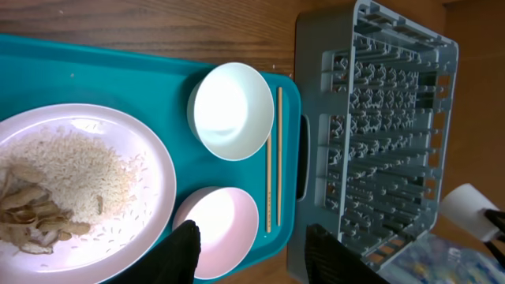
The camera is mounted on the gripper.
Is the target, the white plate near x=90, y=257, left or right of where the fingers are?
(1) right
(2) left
2
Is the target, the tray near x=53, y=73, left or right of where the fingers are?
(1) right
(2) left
2
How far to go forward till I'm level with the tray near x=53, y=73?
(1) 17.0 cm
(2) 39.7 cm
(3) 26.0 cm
1
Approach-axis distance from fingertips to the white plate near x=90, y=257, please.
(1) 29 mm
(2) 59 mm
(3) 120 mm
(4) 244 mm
3
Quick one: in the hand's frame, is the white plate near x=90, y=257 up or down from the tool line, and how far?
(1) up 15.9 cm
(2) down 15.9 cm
2
